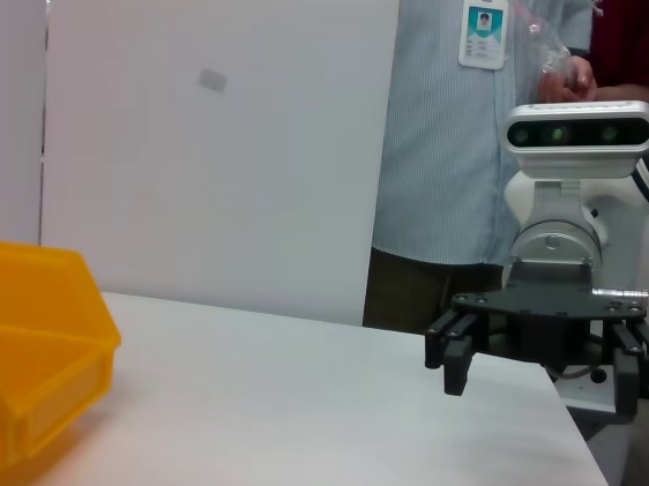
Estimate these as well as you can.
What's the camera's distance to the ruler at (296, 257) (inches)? I don't see the ruler anywhere in the frame.
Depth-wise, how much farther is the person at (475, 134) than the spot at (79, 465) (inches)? 22.1 in
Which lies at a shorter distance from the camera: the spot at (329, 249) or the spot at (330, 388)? the spot at (330, 388)
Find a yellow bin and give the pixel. (24, 365)
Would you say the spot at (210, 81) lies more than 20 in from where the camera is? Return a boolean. true
